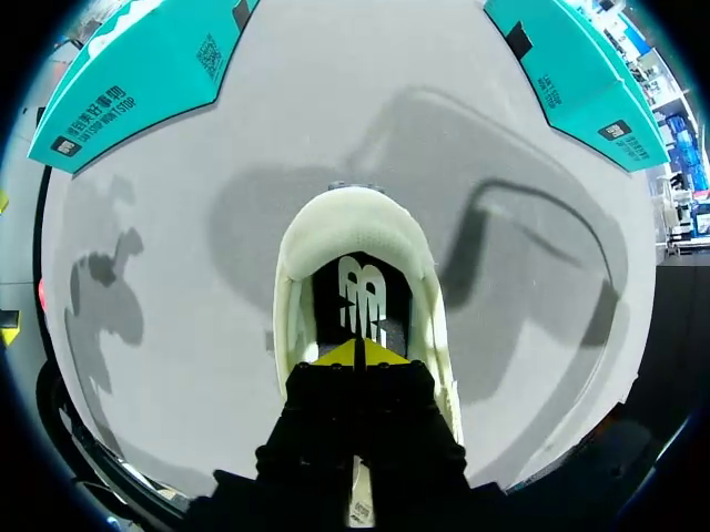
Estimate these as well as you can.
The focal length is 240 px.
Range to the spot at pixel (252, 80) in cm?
17.4 centimetres
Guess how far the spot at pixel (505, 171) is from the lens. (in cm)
18.9 centimetres
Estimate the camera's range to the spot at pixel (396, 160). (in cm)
18.2 centimetres
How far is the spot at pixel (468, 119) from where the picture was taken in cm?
18.7 centimetres
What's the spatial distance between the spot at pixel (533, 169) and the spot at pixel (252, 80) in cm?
31.3 centimetres
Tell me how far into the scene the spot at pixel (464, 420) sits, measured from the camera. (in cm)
18.5 centimetres
